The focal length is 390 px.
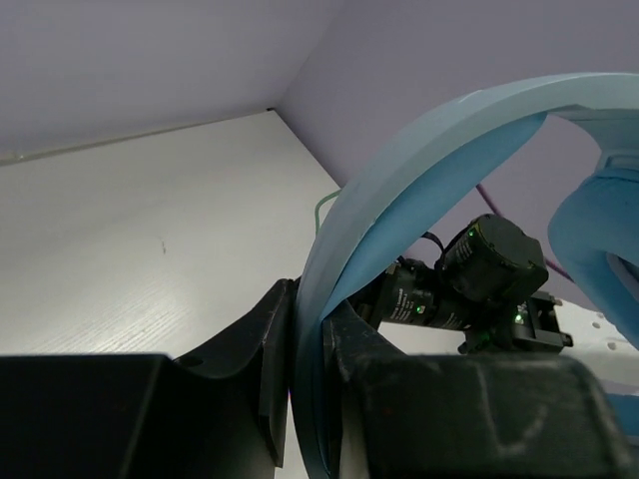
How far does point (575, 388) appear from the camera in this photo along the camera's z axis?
0.031 meters

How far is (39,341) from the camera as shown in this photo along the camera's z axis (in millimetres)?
411

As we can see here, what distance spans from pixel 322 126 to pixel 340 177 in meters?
0.121

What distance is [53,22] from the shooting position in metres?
0.405

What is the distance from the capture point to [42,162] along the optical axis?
521 mm

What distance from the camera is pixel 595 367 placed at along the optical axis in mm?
364

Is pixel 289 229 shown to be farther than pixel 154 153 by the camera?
Yes

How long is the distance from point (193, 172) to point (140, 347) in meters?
0.318

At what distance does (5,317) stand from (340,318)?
45.8cm

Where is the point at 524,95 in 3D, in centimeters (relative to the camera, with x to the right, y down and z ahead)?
(5.3, -3.9, 10.2)

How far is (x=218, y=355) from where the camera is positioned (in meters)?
0.077

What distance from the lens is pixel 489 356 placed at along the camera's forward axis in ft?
0.108

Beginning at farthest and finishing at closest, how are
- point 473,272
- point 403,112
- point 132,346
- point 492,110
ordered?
point 403,112, point 132,346, point 473,272, point 492,110

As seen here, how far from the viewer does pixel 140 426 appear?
0.114ft

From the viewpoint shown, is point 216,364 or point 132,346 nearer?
point 216,364

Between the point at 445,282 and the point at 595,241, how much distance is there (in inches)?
7.61

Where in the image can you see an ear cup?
[589, 239]

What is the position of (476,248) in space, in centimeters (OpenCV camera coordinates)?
(12.2, 0.3, 30.8)
